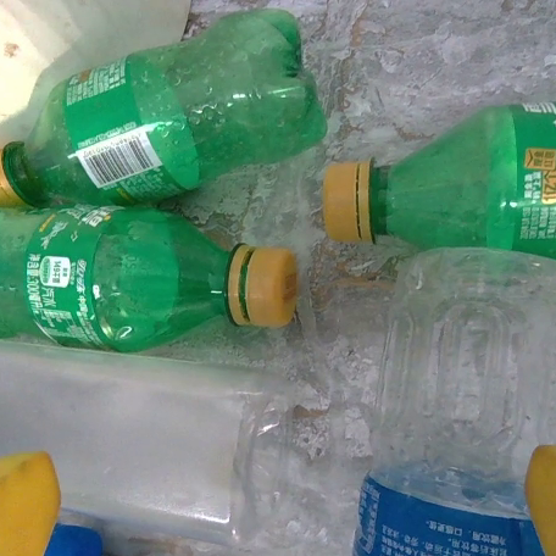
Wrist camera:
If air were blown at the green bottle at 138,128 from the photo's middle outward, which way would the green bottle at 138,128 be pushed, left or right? Left
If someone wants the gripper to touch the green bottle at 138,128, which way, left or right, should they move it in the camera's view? Left
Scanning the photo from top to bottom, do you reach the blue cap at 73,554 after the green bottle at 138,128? Yes
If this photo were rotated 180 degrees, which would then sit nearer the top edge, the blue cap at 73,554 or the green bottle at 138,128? The blue cap
